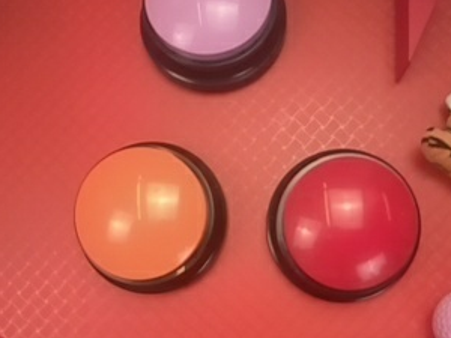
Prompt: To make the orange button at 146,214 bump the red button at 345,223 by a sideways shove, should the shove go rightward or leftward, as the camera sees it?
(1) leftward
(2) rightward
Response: 2

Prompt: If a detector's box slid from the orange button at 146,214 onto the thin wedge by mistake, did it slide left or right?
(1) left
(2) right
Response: 2

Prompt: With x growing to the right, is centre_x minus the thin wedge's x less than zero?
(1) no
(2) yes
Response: 2

